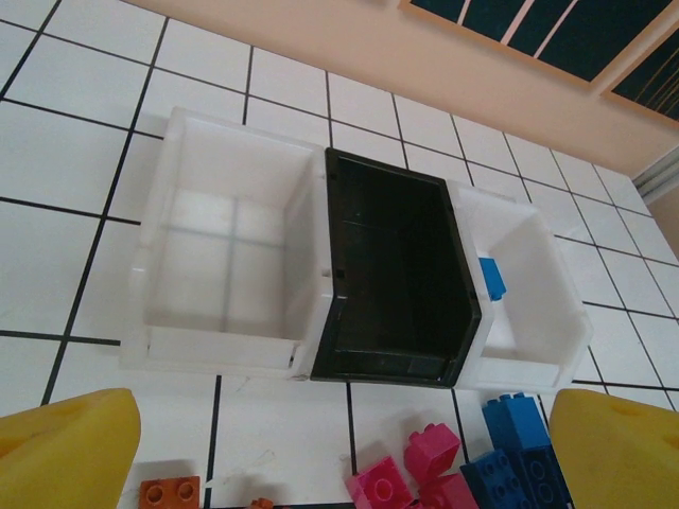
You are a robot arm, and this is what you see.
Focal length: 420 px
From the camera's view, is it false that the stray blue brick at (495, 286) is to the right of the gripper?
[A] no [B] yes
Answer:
A
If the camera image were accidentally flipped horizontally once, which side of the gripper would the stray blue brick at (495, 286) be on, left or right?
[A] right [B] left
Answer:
B
